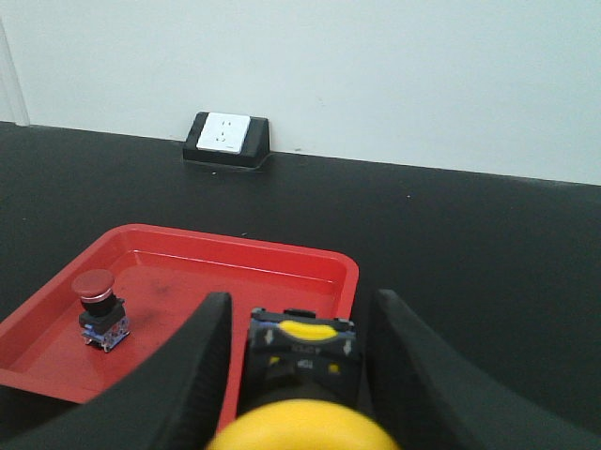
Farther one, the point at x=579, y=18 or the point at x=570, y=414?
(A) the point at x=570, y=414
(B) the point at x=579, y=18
(B) the point at x=579, y=18
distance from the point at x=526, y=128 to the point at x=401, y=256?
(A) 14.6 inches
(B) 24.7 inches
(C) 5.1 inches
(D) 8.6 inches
(A) 14.6 inches
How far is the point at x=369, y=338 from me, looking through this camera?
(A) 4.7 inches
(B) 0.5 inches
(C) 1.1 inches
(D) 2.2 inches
(A) 4.7 inches
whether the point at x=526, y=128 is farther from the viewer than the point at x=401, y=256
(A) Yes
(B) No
(A) Yes
